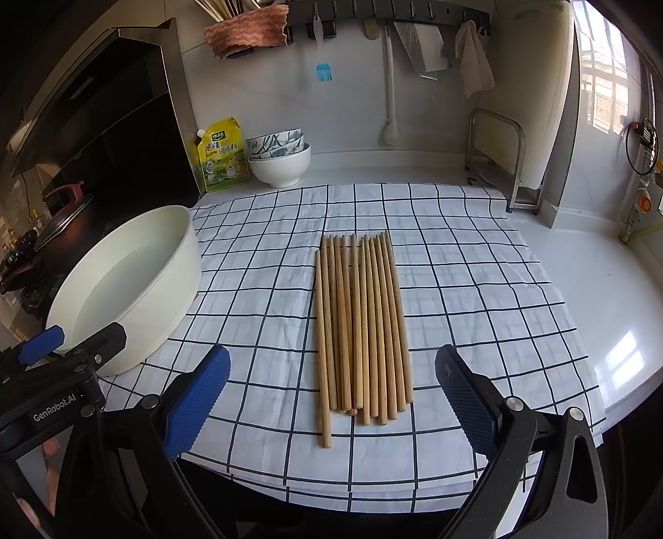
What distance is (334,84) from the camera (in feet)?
1.424

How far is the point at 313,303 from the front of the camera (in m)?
0.272

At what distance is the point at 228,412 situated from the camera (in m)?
0.186

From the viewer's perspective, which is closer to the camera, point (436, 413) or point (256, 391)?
point (436, 413)

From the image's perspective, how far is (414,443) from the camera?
156 millimetres

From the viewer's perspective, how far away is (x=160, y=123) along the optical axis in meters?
0.405

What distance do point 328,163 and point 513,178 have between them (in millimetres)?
410

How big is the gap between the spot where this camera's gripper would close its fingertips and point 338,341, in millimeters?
101

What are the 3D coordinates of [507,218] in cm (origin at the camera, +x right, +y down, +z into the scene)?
(30.7, -11.4, 36.1)

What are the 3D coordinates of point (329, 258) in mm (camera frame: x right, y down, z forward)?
(-5, -30, 315)

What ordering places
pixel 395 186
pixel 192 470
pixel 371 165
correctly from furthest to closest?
pixel 371 165
pixel 395 186
pixel 192 470

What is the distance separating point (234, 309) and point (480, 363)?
26.1 cm

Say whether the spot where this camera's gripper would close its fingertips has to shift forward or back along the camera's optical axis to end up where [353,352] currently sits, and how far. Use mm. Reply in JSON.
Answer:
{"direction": "forward", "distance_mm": 88}

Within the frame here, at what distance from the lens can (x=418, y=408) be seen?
17.7 cm

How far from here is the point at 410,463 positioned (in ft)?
0.477

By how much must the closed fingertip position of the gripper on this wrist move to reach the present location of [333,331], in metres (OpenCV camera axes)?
(0.000, 0.009, 0.109)

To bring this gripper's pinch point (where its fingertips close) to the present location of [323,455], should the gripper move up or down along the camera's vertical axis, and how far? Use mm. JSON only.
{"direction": "down", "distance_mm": 91}

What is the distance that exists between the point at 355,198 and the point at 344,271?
17.6cm

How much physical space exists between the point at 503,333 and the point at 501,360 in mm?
33

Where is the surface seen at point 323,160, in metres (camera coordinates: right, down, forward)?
(-0.022, -0.291, 0.558)

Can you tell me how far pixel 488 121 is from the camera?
37.0cm

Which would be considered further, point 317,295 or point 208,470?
point 317,295

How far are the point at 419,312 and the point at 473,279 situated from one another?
0.089 meters

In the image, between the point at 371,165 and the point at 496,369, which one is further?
the point at 371,165

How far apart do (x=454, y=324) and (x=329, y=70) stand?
491 millimetres

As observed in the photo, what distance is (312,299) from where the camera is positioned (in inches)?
10.89

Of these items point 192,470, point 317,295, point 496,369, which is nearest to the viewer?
point 192,470
